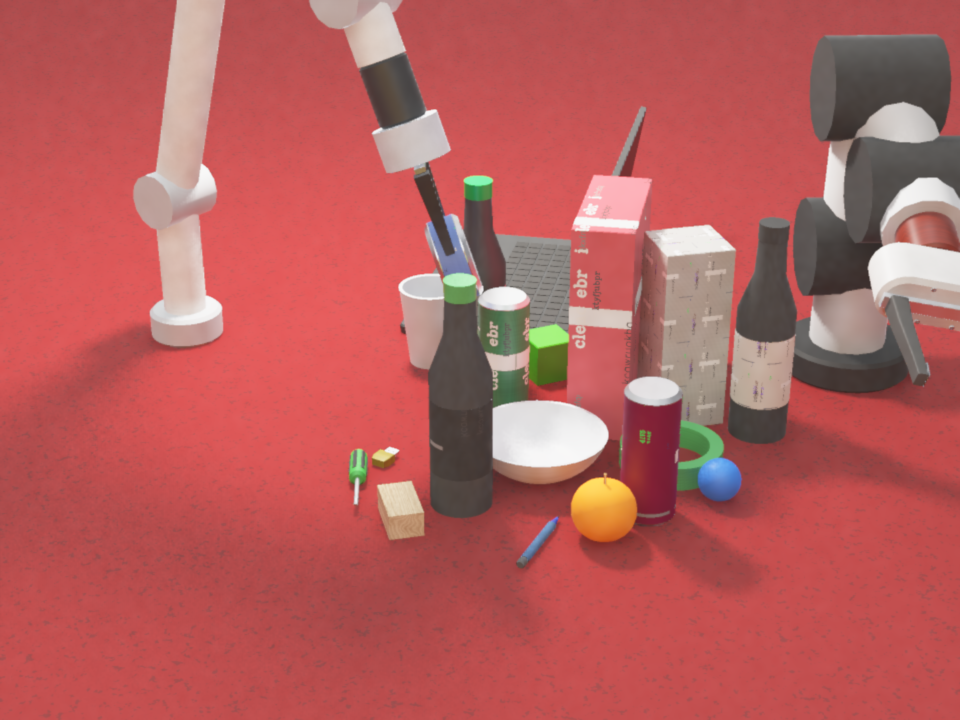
Query: open gripper how much for the bottle @ [460, 408]? Answer in feet.
Result: 0.2
Query: Longest visible extent of the bottle @ [460, 408]? Answer in feet.
Result: 0.8
Query: Roughly how long would you say the box @ [606, 295] is? Answer in feet.
Result: 0.8
Query: How far is the USB stick @ [384, 457] from the ball @ [719, 479]? Answer in feet.
Result: 1.1
Query: Before the grasp: does the box @ [606, 295] fit within a 0.17 ft grip aperture?
Result: No
Query: narrower than 0.06 ft, the ball @ [719, 479]?
Result: No
Query: Depth reading at the bottle @ [460, 408]? Answer in feet.
Result: 4.6
